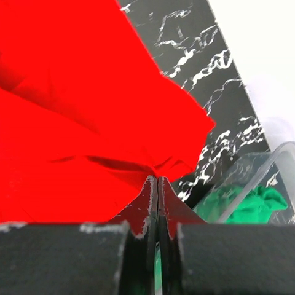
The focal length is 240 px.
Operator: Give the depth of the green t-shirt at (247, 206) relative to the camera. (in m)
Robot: 0.324m.
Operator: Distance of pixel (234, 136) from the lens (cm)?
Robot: 40.0cm.
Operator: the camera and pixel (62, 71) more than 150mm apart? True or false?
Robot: True.
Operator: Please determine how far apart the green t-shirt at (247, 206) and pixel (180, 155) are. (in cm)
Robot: 11.5cm.
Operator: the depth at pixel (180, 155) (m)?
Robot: 0.341m.
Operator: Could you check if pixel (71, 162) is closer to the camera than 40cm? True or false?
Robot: True.
